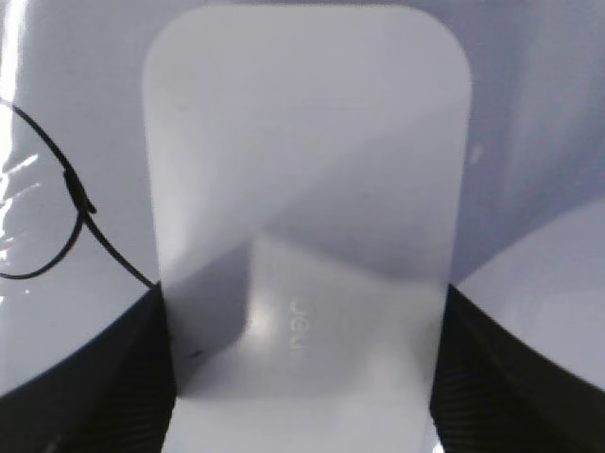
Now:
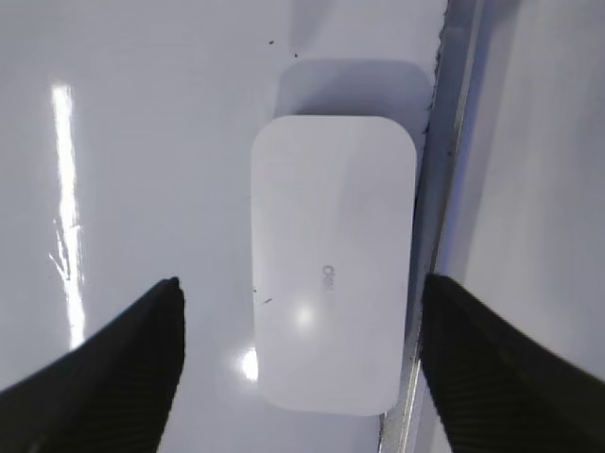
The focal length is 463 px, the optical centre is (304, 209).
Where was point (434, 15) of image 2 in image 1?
out of view
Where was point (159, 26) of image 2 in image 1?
out of view
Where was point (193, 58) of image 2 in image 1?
out of view
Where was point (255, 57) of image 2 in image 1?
out of view
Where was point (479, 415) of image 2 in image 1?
on the gripper
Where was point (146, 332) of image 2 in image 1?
on the gripper
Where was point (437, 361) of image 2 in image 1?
on the gripper
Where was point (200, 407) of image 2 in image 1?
out of view
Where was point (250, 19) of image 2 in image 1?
out of view
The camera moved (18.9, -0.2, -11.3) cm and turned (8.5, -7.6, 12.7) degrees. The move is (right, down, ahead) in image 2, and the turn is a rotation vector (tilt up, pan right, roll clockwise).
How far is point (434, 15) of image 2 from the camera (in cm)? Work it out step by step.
Same point in image 1: out of view, so can't triangulate
Depth by eye ≈ 17.2 cm
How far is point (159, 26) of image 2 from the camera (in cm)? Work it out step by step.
Same point in image 1: out of view, so can't triangulate
Depth by eye ≈ 18.8 cm
